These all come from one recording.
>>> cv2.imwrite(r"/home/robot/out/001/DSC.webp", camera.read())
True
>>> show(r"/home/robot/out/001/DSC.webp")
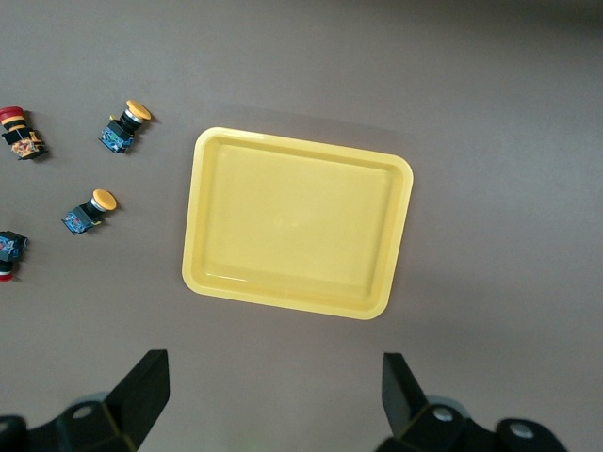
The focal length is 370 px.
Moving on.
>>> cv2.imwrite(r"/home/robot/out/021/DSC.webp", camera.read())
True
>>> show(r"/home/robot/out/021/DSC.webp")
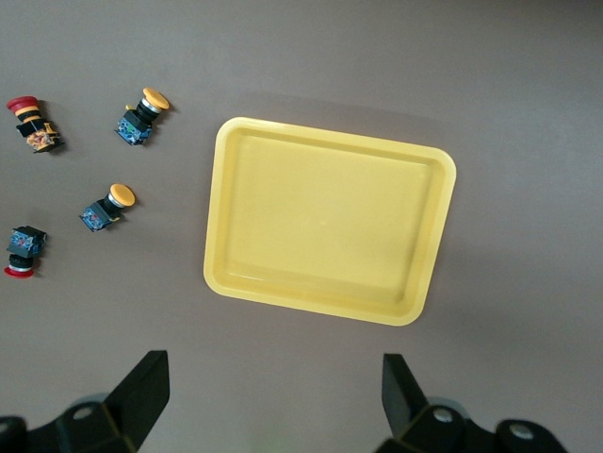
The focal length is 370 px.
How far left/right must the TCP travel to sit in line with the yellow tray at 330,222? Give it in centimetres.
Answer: 5.4 cm right
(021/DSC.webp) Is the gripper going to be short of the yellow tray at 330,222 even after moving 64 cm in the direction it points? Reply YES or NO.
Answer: NO
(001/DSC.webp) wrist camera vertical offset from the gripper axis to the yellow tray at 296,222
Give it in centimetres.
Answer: 1.7 cm up
